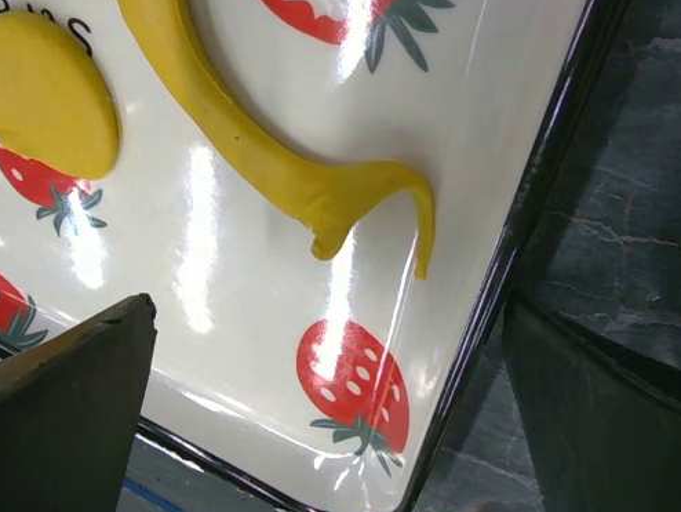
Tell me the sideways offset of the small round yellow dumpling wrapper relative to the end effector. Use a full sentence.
The side-to-side move that centers the gripper on the small round yellow dumpling wrapper is 0.086 metres left.

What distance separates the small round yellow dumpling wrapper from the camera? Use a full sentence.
The camera's distance to the small round yellow dumpling wrapper comes out to 0.171 metres.

